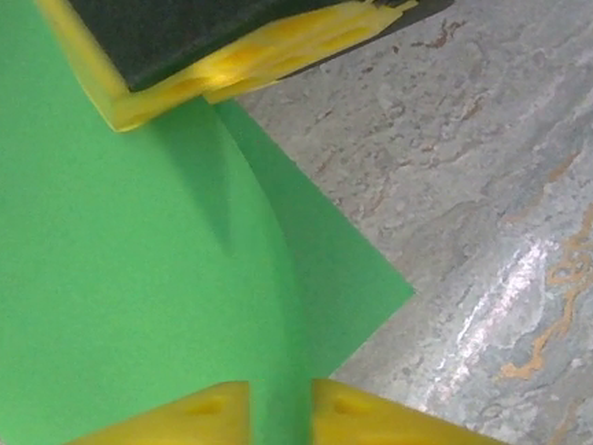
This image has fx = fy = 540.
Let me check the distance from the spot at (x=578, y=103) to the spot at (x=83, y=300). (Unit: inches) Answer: 5.5 inches
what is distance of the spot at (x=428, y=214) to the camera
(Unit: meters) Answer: 0.142 meters
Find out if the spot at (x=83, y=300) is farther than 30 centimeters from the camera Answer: no
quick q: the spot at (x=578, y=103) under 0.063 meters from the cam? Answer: no
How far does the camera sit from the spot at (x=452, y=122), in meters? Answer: 0.144 meters
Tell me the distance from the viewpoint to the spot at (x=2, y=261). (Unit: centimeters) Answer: 12.8 centimeters
